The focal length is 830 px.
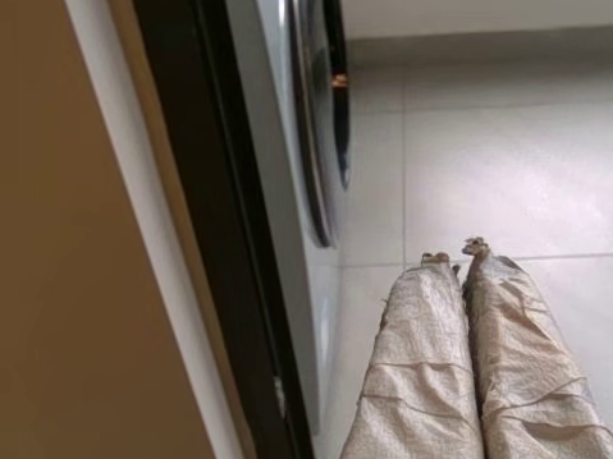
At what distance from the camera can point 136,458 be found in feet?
2.211

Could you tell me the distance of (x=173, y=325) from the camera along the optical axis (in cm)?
58.5

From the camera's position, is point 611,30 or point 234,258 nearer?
point 234,258

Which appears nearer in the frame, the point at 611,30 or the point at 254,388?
the point at 254,388

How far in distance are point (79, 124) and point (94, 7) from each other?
66 mm

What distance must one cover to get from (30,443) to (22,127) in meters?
0.292

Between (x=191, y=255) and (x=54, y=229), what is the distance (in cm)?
12.9

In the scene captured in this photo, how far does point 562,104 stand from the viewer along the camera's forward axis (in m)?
2.056

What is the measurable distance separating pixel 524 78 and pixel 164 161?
1761 mm

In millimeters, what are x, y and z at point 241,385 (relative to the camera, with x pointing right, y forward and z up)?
(-57, 736, -139)

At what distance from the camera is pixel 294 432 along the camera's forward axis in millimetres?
810

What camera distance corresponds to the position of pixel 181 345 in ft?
1.949

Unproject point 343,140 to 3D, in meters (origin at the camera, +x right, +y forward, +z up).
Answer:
(0.064, 1.409, 0.146)

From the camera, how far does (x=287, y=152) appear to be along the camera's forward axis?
98.8 centimetres

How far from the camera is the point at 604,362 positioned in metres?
1.345

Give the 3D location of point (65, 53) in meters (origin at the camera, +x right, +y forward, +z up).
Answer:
(-0.126, 0.468, 0.092)

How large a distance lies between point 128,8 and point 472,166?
1.433 metres

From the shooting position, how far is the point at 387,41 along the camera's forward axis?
2.313 meters

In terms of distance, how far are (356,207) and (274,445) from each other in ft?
3.493

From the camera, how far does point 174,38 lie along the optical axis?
55.2cm
